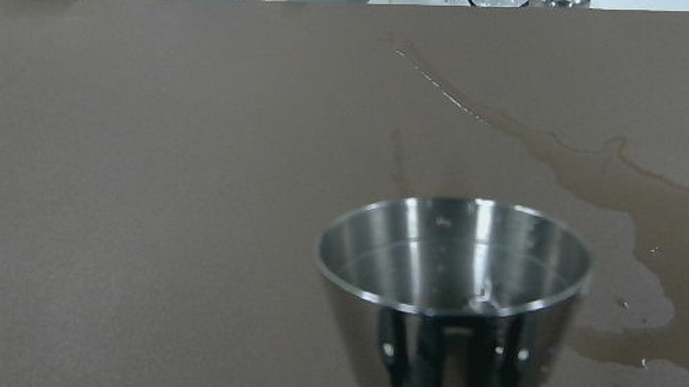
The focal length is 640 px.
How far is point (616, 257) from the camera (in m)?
0.277
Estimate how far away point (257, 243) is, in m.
0.286
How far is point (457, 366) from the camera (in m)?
0.172
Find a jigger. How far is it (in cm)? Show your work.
Position in the image: (457, 355)
Edge pixels: (337, 322), (566, 322)
Size in the image = 566 - 337 = 229 px
Physical size ≈ 6.7 cm
Distance = focal length × physical size / size in the image = 640 × 6.7 / 229 = 18.7 cm
